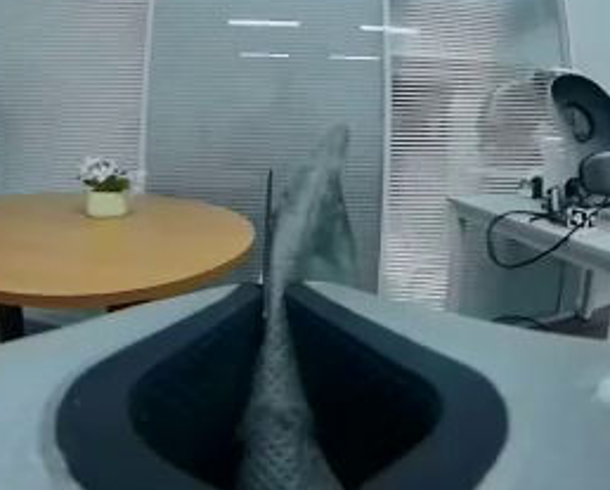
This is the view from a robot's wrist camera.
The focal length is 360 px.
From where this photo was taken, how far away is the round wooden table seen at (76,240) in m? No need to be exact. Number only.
0.8
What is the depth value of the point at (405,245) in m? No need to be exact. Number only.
1.7
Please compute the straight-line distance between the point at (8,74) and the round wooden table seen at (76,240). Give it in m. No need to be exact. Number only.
1.3
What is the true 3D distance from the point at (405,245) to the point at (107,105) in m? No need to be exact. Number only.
1.5
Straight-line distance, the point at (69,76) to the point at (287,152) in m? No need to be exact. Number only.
1.1
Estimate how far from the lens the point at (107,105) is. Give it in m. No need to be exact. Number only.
1.4
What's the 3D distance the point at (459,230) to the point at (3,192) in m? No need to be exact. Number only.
2.2
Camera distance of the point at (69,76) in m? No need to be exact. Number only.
1.3
